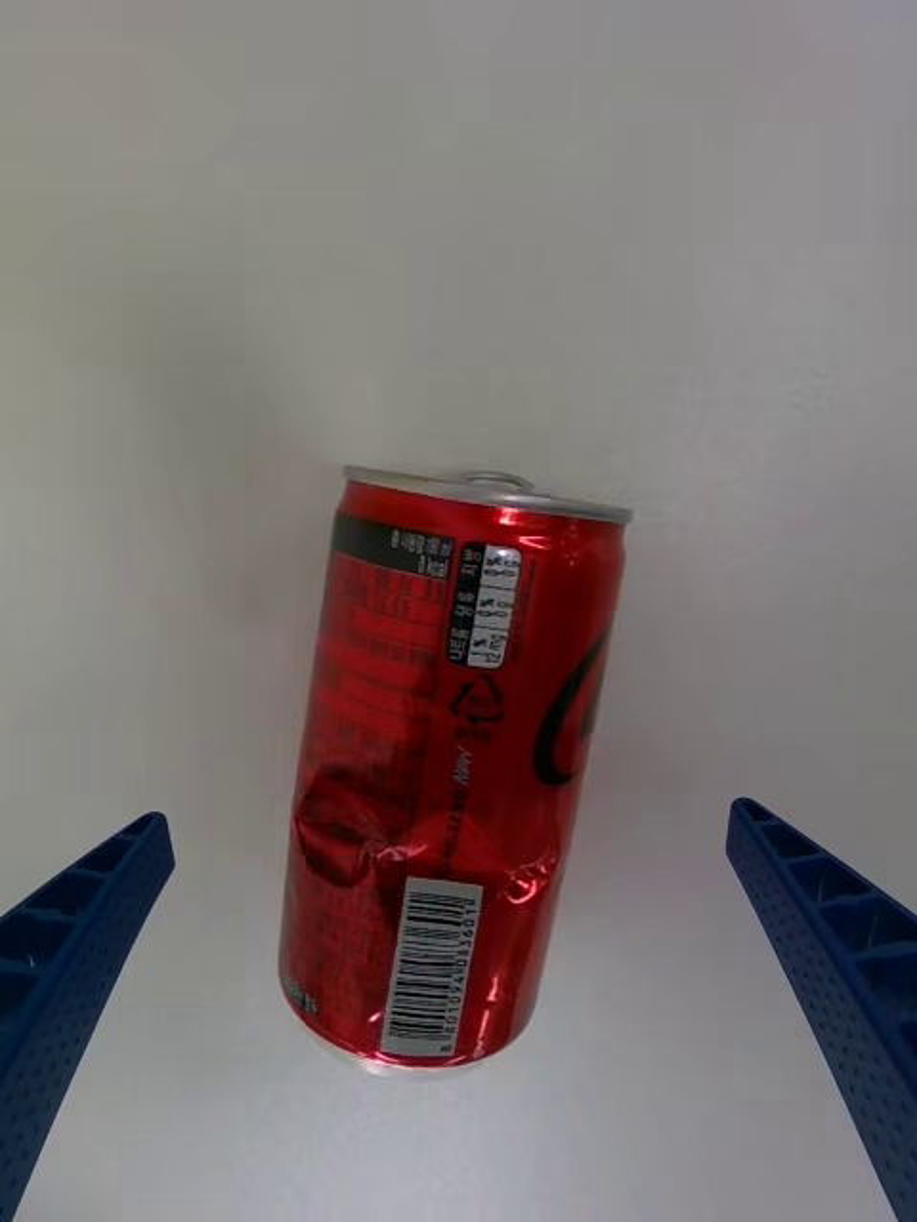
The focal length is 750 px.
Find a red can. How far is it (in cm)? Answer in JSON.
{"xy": [449, 764], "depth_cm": 12.0}
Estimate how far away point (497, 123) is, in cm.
15.1
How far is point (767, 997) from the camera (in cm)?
17.0
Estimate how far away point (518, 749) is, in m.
0.12
